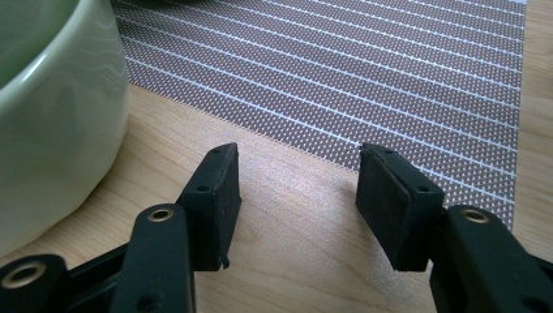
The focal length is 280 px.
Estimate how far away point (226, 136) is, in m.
0.12
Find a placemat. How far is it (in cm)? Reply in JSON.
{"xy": [334, 74], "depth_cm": 14.1}
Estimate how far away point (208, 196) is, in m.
0.07
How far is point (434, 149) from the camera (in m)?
0.12
